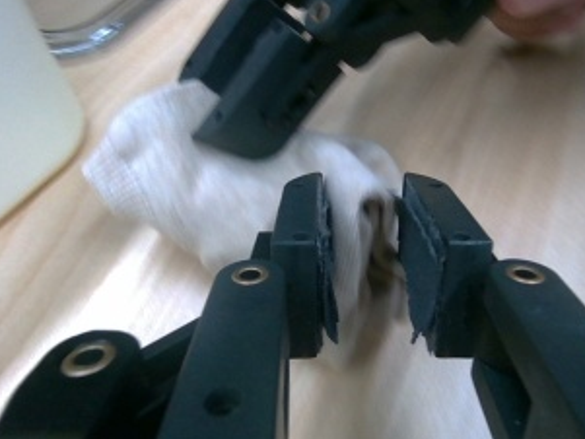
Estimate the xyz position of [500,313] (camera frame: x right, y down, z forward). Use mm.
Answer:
(31, 14, 60)

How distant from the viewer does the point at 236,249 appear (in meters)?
0.11

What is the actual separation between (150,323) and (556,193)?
142 mm

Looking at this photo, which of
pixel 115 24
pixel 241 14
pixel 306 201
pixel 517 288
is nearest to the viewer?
pixel 517 288

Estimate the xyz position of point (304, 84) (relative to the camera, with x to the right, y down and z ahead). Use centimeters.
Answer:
(0.3, -3.4, 10.5)

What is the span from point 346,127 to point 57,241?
109mm

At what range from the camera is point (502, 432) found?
0.06m

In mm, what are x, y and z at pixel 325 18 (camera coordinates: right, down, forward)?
(8, -48, 100)

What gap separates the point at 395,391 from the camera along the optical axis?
4.42 inches

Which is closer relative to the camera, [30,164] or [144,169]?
[144,169]

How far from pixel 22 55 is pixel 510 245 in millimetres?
160

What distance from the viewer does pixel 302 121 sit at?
11.3 centimetres

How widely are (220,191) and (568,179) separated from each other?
0.406 feet

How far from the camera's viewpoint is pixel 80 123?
0.531 feet

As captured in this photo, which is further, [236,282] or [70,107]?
[70,107]

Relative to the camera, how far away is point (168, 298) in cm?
13.2

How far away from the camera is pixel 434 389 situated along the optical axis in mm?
112

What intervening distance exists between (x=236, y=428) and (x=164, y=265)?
9.9 centimetres

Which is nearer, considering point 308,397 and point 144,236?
point 308,397

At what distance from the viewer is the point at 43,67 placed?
0.456ft

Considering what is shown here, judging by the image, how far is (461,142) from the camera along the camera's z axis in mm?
157

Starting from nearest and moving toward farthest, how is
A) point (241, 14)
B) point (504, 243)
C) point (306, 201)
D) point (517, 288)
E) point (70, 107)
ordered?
point (517, 288)
point (306, 201)
point (241, 14)
point (504, 243)
point (70, 107)

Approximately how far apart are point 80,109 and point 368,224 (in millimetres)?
122
